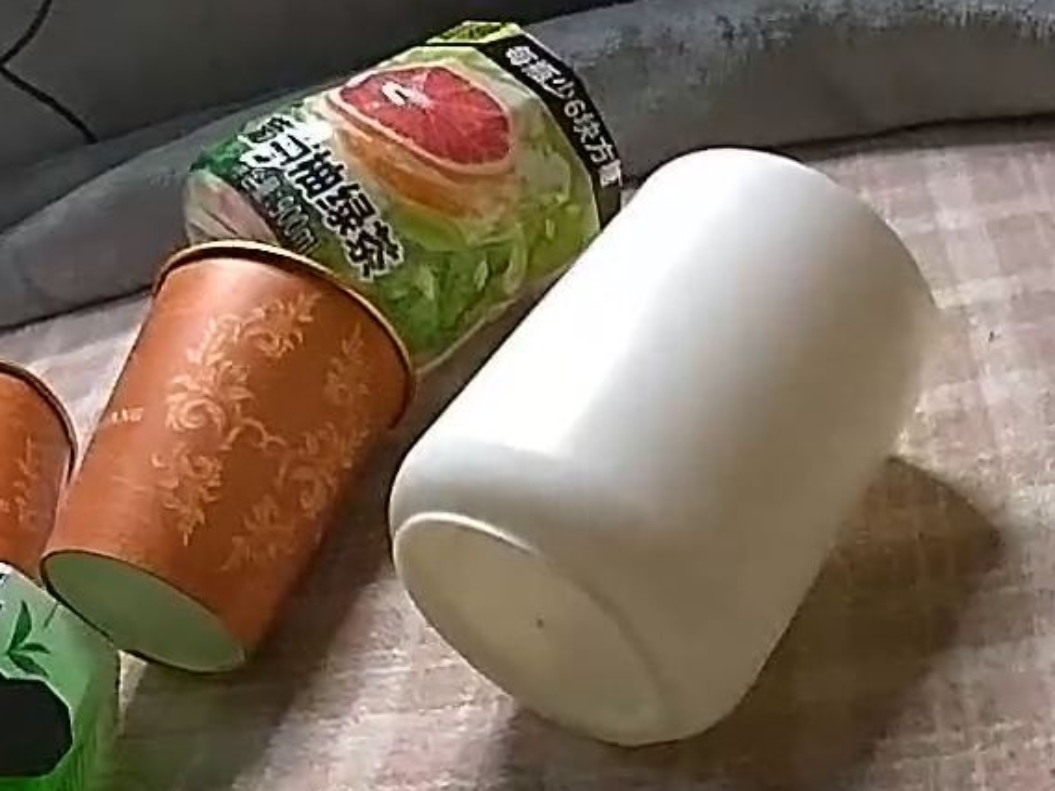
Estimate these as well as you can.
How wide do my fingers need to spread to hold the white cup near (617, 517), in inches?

2.5 in

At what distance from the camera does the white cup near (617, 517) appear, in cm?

16.1 cm

